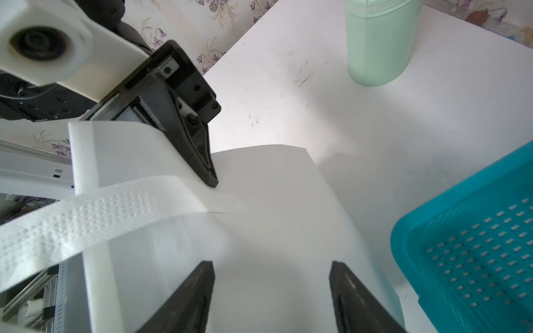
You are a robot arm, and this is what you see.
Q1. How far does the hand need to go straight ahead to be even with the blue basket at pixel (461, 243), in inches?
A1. 4.6 in

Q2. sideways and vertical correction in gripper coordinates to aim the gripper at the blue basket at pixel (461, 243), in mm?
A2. 255 mm right, 109 mm down

